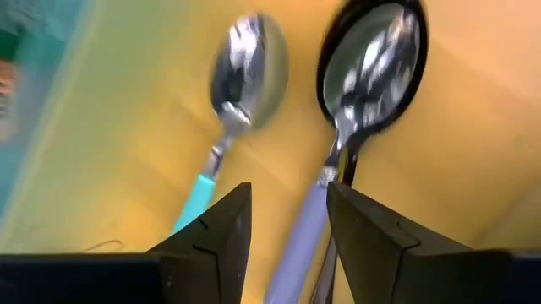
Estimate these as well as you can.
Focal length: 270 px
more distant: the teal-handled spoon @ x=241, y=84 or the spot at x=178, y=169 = The spot at x=178, y=169
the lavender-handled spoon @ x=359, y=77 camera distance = 12 centimetres
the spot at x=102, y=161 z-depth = 17 centimetres
